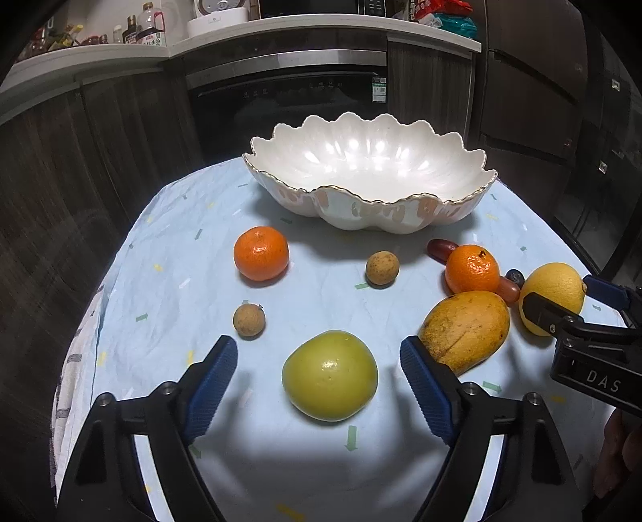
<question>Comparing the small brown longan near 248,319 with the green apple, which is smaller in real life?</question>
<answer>The small brown longan.</answer>
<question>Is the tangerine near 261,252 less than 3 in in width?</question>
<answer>Yes.</answer>
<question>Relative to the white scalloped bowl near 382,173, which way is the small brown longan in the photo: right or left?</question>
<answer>Left.</answer>
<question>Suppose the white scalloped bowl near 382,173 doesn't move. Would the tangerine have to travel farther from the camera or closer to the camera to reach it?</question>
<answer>Farther.</answer>
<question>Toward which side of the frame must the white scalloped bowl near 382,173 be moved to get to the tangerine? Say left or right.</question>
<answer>Left.</answer>
